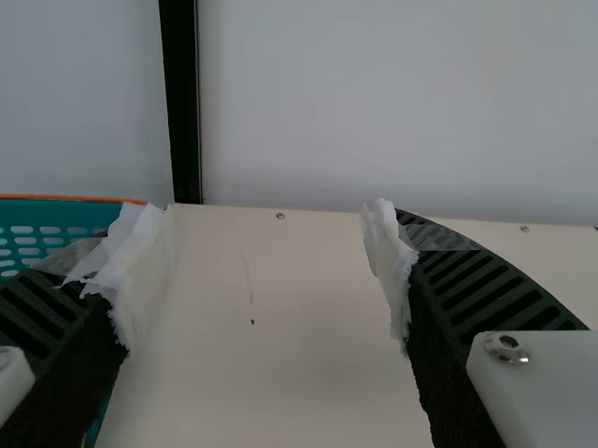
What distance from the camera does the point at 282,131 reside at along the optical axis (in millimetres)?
574

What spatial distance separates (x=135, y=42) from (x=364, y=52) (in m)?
0.31

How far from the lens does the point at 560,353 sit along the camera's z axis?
6.5 cm

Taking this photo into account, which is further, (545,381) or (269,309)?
(269,309)

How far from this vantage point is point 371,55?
51.2 centimetres

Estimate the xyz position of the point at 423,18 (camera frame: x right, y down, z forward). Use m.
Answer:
(0.167, -0.269, 0.485)

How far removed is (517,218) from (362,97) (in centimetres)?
40.0

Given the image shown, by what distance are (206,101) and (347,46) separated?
0.711 ft

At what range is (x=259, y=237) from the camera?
1.794 ft

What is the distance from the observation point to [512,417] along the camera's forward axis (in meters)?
0.06

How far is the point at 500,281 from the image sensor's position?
3.42 inches

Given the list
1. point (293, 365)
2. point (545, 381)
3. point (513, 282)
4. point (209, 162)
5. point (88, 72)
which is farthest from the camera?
point (209, 162)

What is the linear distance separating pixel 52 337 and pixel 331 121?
53.1cm

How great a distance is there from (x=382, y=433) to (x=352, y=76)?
453 mm

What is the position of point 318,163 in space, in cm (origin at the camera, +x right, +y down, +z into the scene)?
(3.2, -9.1, 61.0)

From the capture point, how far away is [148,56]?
0.49m

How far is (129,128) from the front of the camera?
21.91 inches

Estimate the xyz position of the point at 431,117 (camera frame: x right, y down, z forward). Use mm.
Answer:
(207, -159, 570)

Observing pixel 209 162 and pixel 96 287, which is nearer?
pixel 96 287

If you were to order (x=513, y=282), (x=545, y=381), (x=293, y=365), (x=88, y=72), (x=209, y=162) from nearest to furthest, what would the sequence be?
(x=545, y=381)
(x=513, y=282)
(x=293, y=365)
(x=88, y=72)
(x=209, y=162)

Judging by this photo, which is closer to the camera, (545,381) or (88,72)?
(545,381)

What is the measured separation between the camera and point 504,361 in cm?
6.5

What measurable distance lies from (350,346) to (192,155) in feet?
1.15
